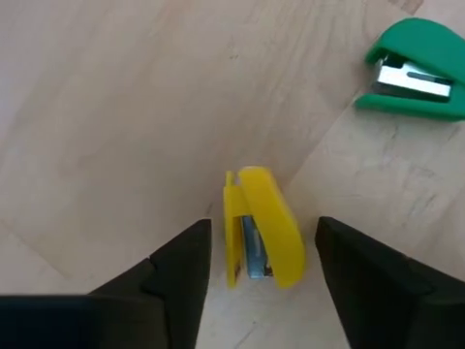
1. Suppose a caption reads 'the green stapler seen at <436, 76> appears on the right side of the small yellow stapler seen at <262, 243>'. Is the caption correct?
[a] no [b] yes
[b] yes
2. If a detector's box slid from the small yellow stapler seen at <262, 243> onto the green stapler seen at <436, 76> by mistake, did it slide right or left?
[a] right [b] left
[a] right
